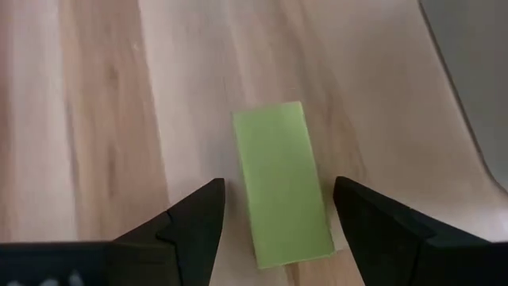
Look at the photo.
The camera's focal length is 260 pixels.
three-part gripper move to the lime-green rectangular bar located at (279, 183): Left by 0.1 inches, up by 0.3 inches and back by 0.3 inches
